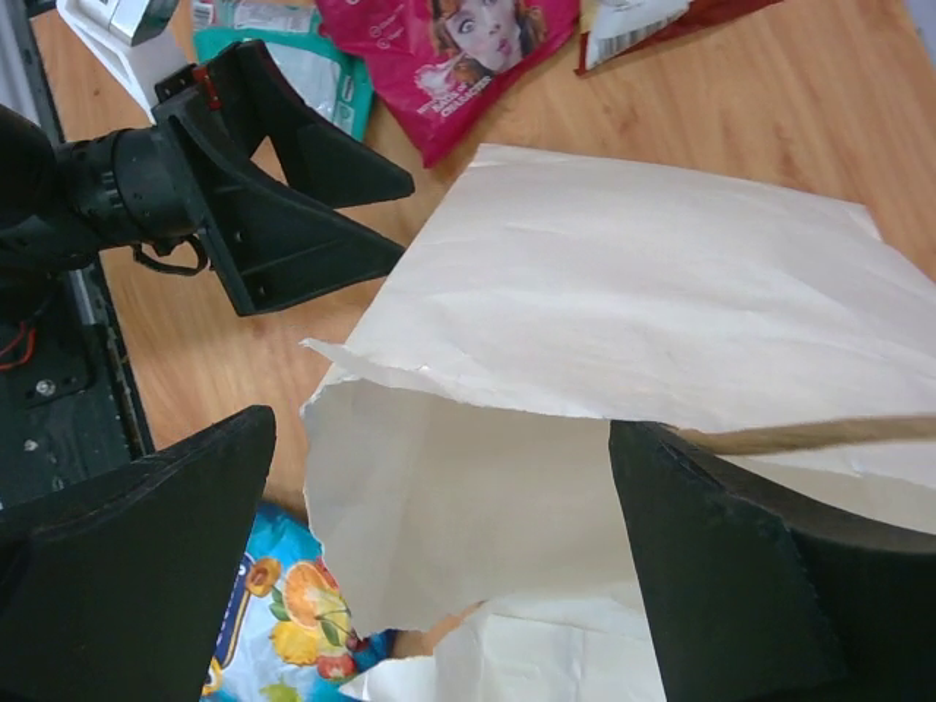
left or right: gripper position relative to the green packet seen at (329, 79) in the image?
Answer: Right.
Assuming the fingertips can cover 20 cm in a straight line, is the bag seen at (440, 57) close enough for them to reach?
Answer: No.
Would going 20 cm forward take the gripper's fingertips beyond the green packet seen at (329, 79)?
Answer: No.
